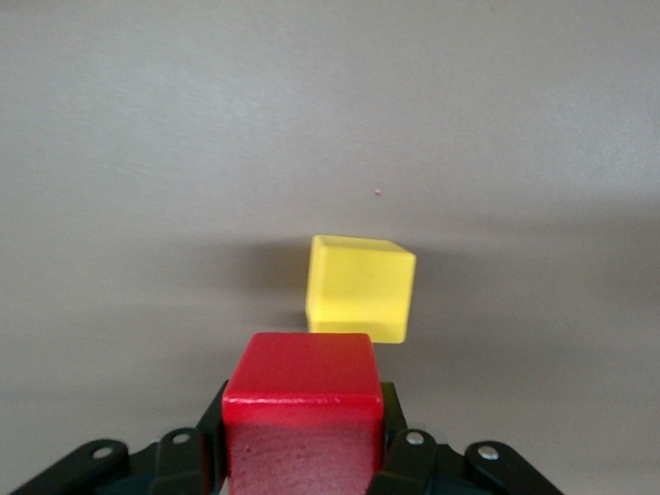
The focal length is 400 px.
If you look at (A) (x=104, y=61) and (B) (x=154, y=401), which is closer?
(A) (x=104, y=61)

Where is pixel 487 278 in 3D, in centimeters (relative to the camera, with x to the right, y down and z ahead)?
(9.8, 1.7, 25.3)

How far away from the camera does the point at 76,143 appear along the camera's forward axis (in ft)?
0.689

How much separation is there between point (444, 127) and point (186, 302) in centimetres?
18.2

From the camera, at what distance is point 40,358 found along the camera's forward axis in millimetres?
228

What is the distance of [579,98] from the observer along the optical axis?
237 mm

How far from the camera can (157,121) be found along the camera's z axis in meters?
0.213

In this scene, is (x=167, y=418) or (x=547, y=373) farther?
(x=547, y=373)

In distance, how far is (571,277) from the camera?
260mm

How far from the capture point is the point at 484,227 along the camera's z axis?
0.246 m

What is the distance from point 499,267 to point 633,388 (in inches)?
5.62

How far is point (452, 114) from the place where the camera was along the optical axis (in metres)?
0.231

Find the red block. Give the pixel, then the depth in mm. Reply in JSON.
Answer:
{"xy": [302, 407], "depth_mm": 121}

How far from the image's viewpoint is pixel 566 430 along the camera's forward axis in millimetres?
282

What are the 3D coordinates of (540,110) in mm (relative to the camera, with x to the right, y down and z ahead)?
(124, -84, 236)

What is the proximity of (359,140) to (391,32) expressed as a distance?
6.1cm

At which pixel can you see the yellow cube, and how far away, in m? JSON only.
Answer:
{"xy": [360, 287], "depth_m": 0.189}

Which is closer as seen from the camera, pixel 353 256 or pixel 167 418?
pixel 353 256

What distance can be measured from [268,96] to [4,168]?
14.3 cm
